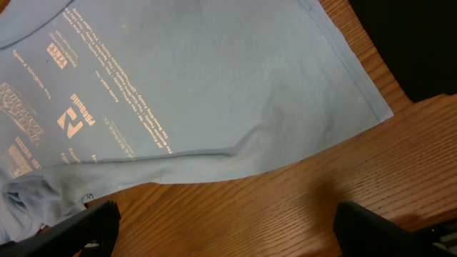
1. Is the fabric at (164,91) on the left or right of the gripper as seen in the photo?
Left.
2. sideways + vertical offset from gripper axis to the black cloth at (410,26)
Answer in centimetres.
Right: 18.1 centimetres; up: 6.8 centimetres.
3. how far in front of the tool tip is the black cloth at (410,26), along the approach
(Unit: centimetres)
17.9 centimetres.
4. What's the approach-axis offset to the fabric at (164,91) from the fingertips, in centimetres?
23.5 centimetres.
